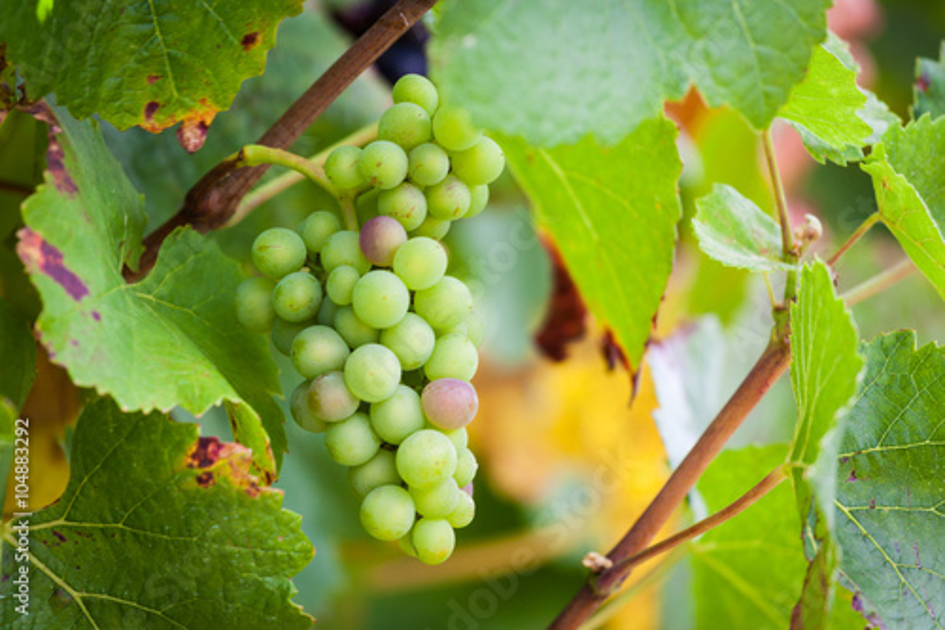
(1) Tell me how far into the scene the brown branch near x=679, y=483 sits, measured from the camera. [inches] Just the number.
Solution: 14.0
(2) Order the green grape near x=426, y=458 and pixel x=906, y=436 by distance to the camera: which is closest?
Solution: green grape near x=426, y=458
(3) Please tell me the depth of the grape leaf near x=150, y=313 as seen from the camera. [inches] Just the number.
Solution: 12.2
